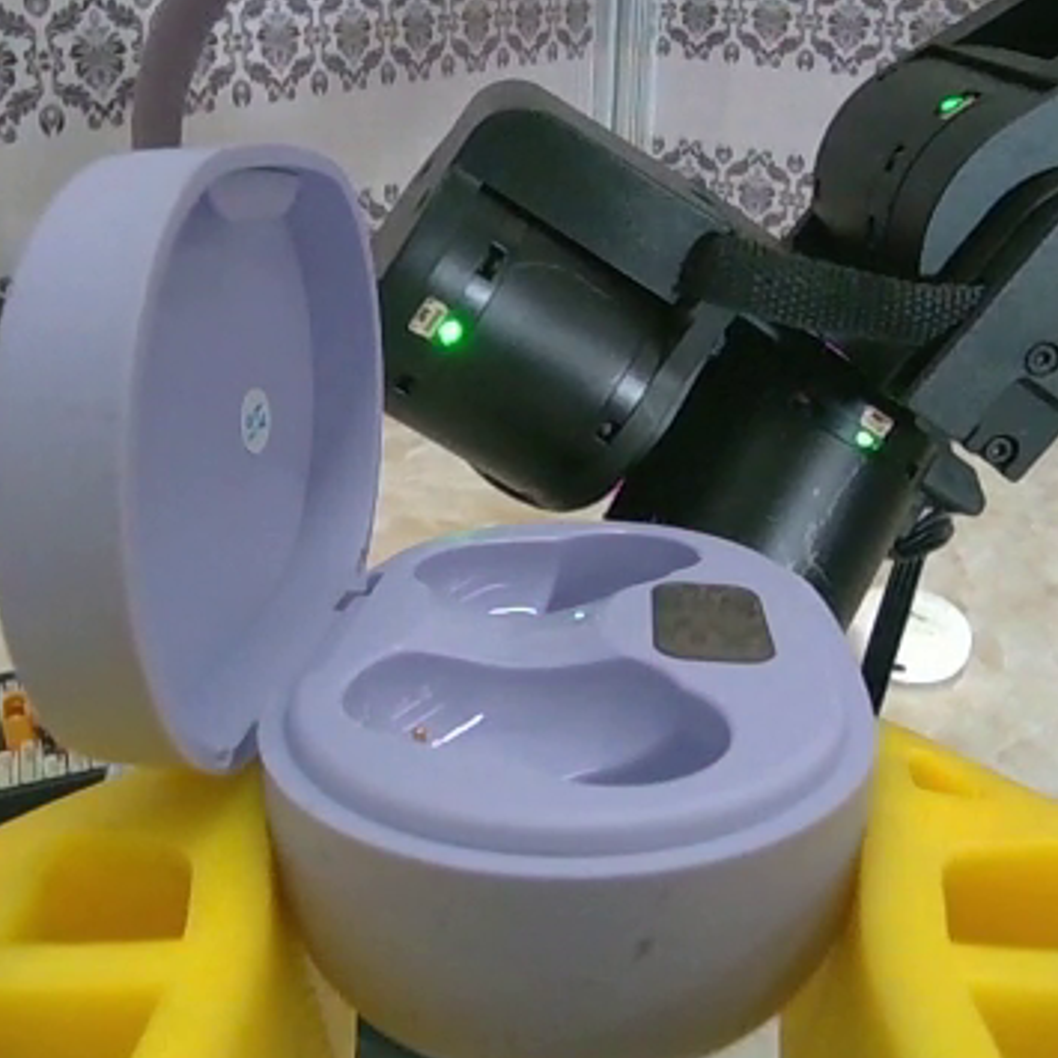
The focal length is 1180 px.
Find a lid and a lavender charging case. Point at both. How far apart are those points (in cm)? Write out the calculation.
Lid: pixel (189, 356), depth ≈ 8.1 cm
Lavender charging case: pixel (564, 752), depth ≈ 7.7 cm
Offset in the image plane ≈ 3.7 cm
Depth offset = 8.1 - 7.7 = 0.4 cm
Total distance = sqrt(offset in the image plane^2 + depth offset^2) = sqrt(3.7^2 + 0.4^2) = 3.7 cm
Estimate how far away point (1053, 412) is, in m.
0.21
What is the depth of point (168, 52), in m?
0.16
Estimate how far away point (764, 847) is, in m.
0.06
